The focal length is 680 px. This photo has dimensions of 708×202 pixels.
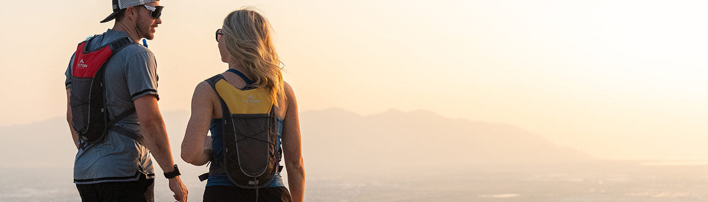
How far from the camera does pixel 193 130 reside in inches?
156

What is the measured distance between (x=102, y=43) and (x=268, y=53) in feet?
3.68

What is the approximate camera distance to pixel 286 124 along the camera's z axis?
442 cm

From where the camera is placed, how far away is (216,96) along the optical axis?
13.2ft

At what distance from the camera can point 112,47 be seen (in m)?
4.36

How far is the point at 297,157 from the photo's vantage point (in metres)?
4.47

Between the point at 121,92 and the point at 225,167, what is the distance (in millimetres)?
867

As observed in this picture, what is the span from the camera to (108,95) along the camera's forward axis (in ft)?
14.3

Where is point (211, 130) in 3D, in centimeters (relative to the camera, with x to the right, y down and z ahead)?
(-88, 18, 419)

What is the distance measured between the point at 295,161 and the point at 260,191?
0.36 meters

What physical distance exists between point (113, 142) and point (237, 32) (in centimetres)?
109

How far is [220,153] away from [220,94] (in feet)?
1.22

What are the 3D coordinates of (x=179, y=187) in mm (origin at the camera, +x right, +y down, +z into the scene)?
(-1084, 537, 4254)

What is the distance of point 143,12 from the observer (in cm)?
460

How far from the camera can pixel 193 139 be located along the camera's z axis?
396 cm

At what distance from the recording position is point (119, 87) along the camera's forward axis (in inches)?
170

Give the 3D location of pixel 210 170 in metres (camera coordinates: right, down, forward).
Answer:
(-0.88, 0.42, 4.18)

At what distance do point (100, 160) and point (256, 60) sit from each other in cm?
122
